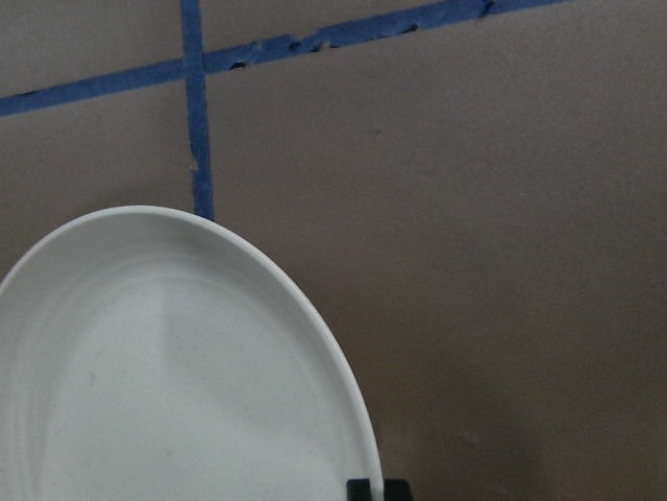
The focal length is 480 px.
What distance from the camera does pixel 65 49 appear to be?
0.232m

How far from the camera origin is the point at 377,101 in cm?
19.2

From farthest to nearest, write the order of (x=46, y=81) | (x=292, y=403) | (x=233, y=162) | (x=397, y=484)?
(x=46, y=81) > (x=233, y=162) > (x=292, y=403) > (x=397, y=484)

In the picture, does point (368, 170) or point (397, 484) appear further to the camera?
point (368, 170)

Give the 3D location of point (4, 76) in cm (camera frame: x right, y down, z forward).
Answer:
(-16.7, -8.7, 24.2)

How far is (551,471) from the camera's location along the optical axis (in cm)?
17.3

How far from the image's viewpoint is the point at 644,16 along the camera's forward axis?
16.8cm

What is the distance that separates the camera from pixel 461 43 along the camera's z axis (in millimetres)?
184

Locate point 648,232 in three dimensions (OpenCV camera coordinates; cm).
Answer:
(10.9, -0.6, 16.7)

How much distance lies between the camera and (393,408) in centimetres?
18.8

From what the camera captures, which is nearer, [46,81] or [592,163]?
[592,163]

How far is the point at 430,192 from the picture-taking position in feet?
0.610

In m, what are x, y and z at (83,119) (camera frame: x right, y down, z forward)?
(-0.119, -0.061, 0.229)

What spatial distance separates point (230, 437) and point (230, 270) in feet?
0.223

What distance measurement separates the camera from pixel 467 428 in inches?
7.11

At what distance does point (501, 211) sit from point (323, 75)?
90 mm

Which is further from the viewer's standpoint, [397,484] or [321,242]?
[321,242]

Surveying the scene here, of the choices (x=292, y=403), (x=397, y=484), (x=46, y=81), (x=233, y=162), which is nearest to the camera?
(x=397, y=484)

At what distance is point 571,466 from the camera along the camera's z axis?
171mm

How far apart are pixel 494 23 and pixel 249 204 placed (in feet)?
0.391

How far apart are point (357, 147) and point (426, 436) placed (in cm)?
11.6

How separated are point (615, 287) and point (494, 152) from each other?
0.209 ft

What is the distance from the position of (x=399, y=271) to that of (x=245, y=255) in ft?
0.198
